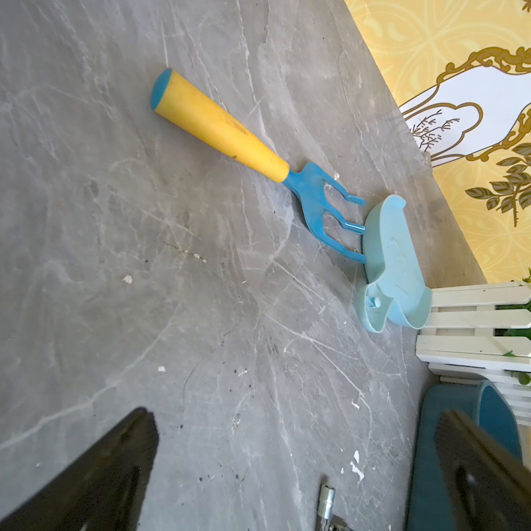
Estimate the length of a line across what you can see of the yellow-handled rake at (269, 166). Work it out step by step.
True size ≈ 21.8 cm
Edge pixels: (155, 82), (361, 234)
Size in pixels = sqrt((361 - 155)^2 + (234 - 82)^2) = 256 px
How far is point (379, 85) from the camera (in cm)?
42.1
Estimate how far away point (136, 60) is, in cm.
18.3
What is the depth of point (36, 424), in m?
0.127
